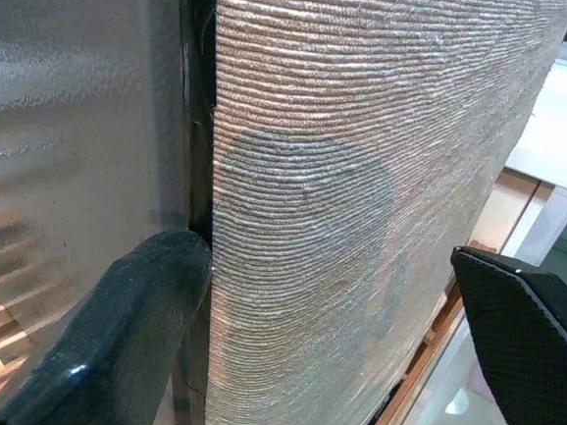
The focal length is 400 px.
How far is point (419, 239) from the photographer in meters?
0.175

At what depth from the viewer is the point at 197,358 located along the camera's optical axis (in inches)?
4.68

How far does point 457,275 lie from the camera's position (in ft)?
0.327

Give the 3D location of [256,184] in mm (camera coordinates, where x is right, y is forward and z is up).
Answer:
(-6, 85, 6)

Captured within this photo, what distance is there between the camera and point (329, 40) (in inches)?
2.86

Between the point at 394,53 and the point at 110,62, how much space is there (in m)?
0.063

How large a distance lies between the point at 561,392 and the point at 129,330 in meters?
0.070

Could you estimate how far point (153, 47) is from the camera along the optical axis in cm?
8.2

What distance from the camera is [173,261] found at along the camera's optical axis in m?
0.083

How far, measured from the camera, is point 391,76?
0.090 meters

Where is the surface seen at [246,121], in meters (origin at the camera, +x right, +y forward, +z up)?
(-0.007, 0.077, 0.018)

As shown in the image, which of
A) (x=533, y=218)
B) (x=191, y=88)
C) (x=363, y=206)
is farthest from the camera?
(x=533, y=218)

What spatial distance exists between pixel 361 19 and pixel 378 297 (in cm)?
12.5

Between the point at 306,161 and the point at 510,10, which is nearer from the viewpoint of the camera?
the point at 306,161

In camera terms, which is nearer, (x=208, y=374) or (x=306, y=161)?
(x=306, y=161)

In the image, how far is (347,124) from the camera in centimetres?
8.7

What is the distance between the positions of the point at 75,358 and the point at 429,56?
9.8 centimetres

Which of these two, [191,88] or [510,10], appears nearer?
[191,88]

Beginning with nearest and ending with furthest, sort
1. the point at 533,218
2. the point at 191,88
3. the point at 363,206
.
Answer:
the point at 191,88 → the point at 363,206 → the point at 533,218

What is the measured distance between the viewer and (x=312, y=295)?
119mm

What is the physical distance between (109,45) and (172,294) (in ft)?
0.182

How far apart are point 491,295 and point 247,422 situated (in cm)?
10.3

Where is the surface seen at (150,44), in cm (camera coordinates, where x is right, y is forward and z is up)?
(-2.7, 8.2, 3.4)
